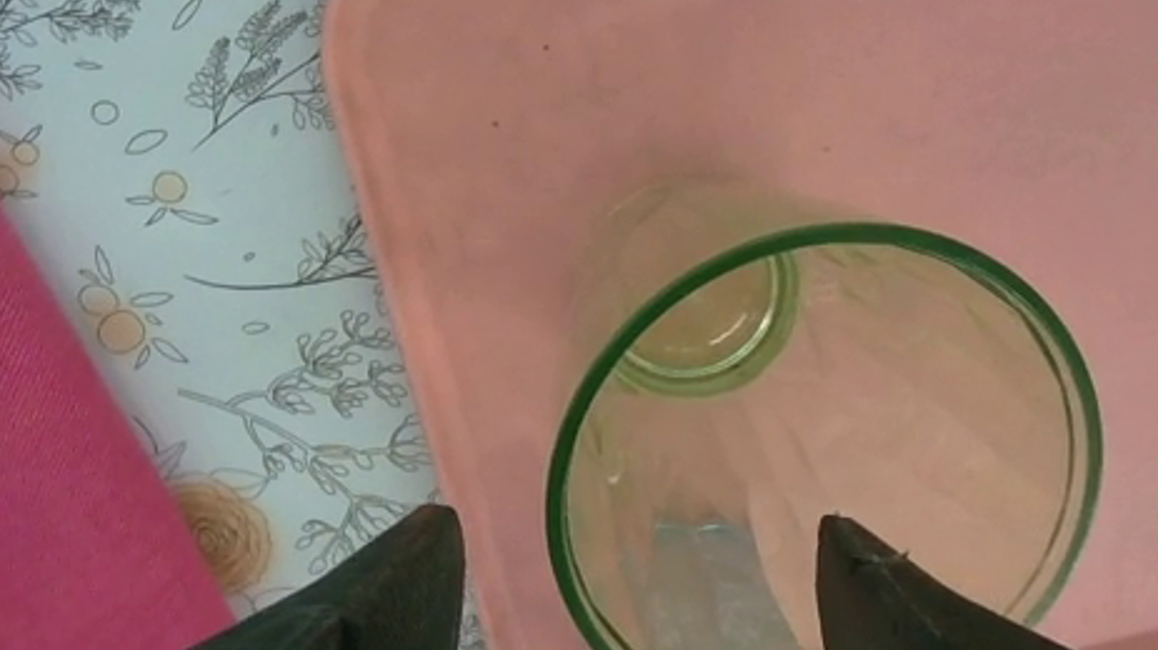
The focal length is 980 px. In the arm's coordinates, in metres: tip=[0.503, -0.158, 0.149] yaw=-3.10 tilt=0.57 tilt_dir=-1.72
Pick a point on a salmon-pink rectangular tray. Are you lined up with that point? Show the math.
Salmon-pink rectangular tray: pixel (1106, 43)
Spot straight below the gripper: (586, 331)
Gap right in the image ≈ 0.143 m
Gap up in the image ≈ 0.074 m
Image right, in the arm's axes = (cos(yaw), sin(yaw)) = (cos(-3.10), sin(-3.10)) = (-0.999, -0.042)
Image up, in the arm's axes = (-sin(yaw), cos(yaw)) = (0.042, -0.999)
Move = gap right * image right + gap up * image up = 0.143 * (-0.999, -0.042) + 0.074 * (0.042, -0.999) = (-0.140, -0.080) m
Target = tip + move = (0.503, -0.158) + (-0.140, -0.080) = (0.363, -0.238) m
Length of the move = sqrt((-0.140)^2 + (-0.080)^2) = 0.161 m
Lined up (within 0.02 m)? 0.161 >= 0.02, so no
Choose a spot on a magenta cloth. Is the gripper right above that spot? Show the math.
Magenta cloth: pixel (23, 568)
Spot straight below the gripper: (586, 331)
Gap right in the image ≈ -0.149 m
Gap up in the image ≈ -0.053 m
Image right, in the arm's axes = (cos(yaw), sin(yaw)) = (cos(-3.10), sin(-3.10)) = (-0.999, -0.042)
Image up, in the arm's axes = (-sin(yaw), cos(yaw)) = (0.042, -0.999)
Move = gap right * image right + gap up * image up = -0.149 * (-0.999, -0.042) + (-0.053) * (0.042, -0.999) = (0.147, 0.059) m
Target = tip + move = (0.503, -0.158) + (0.147, 0.059) = (0.650, -0.099) m
Length of the move = sqrt(0.147^2 + 0.059^2) = 0.158 m
Lined up (within 0.02 m)? 0.158 >= 0.02, so no
